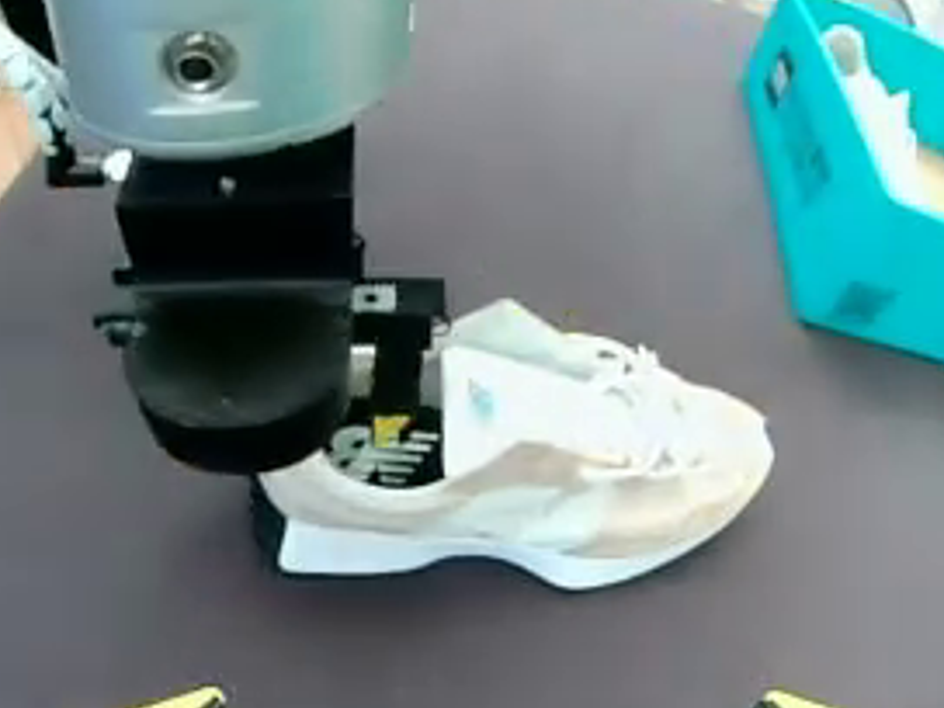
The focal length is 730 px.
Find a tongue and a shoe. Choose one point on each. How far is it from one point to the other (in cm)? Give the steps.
Tongue: at (501, 404), depth ~ 33.7 cm
Shoe: at (588, 463), depth ~ 33.8 cm
Offset across the image ~ 4.9 cm
Depth offset = 33.8 - 33.7 = 0.1 cm
Total distance = sqrt(offset across the image**2 + depth offset**2) = sqrt(4.9**2 + 0.1**2) = 4.9 cm
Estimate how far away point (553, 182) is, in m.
0.561
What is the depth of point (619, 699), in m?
0.370
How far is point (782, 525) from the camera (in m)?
0.440
